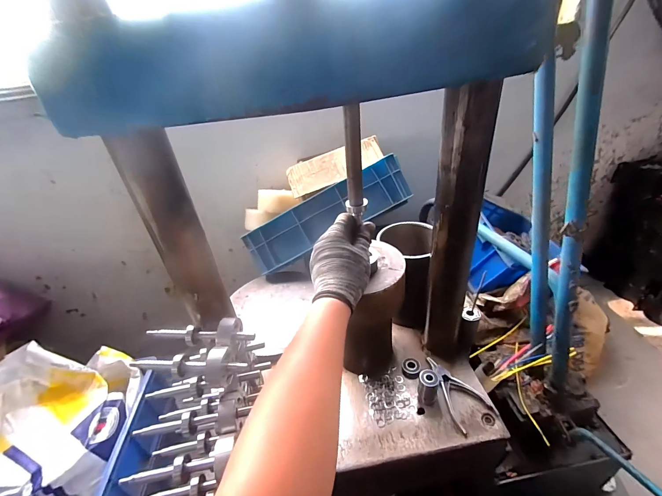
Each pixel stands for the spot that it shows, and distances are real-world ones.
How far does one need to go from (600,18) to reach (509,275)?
1.829 feet

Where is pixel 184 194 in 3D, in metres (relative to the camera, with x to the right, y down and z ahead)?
(-0.186, -0.068, 0.401)

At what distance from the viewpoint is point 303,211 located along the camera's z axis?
0.782 m

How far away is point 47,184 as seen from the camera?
3.017 feet

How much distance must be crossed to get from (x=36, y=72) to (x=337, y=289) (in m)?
0.365

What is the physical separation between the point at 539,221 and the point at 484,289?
33.8cm

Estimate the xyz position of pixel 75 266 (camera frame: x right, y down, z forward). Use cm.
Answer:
(-86.2, 6.2, 106.3)

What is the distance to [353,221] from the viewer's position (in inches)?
18.12

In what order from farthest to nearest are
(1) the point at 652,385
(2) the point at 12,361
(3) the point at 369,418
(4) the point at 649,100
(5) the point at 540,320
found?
(4) the point at 649,100, (1) the point at 652,385, (2) the point at 12,361, (5) the point at 540,320, (3) the point at 369,418

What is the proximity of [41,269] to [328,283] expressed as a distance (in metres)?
1.121

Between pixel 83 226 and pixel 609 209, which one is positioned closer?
pixel 83 226

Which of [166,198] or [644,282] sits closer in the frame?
[166,198]

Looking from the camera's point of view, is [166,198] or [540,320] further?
[540,320]

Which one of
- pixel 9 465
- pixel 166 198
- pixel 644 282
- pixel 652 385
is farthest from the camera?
pixel 644 282

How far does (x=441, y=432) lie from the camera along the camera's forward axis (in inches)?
19.54

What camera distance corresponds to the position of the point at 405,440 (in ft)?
1.612

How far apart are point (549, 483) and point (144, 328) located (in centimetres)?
132.8

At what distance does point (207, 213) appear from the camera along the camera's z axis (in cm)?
103.8

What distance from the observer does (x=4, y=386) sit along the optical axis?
731 millimetres

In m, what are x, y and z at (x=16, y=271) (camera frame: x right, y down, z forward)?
(-1.010, 0.077, 1.014)

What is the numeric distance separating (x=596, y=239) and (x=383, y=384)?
1.304m

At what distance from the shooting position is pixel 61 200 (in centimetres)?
96.3

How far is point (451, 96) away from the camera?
1.238 feet
